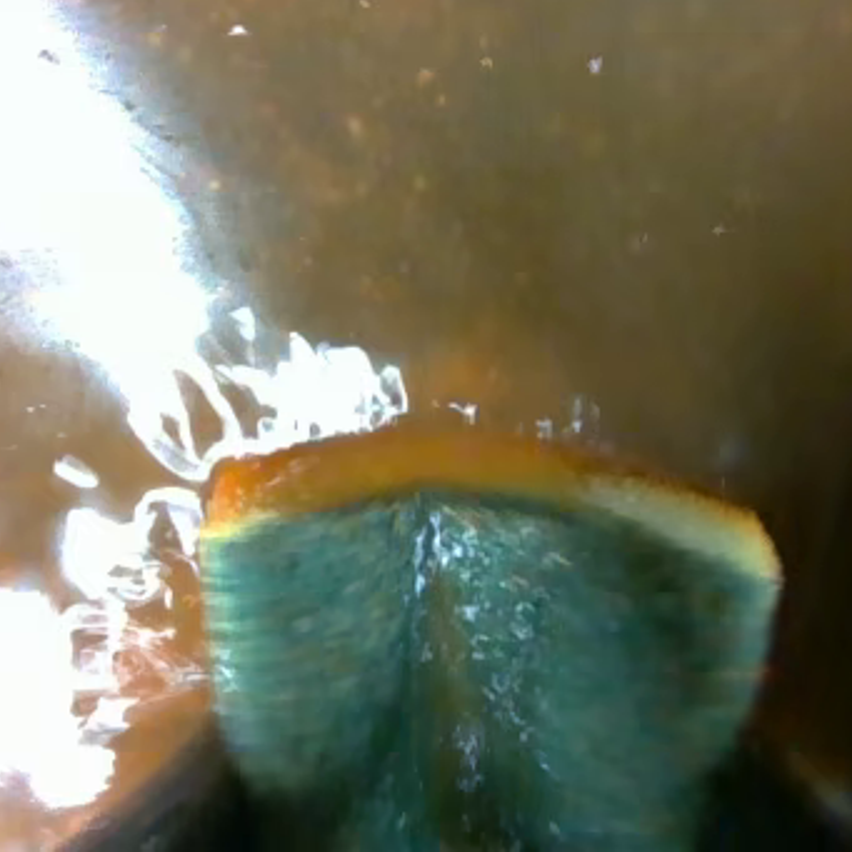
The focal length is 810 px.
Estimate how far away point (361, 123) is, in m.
0.087
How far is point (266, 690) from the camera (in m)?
0.083
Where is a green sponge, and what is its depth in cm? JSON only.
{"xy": [480, 655], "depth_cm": 9.1}
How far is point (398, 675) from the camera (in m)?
0.091
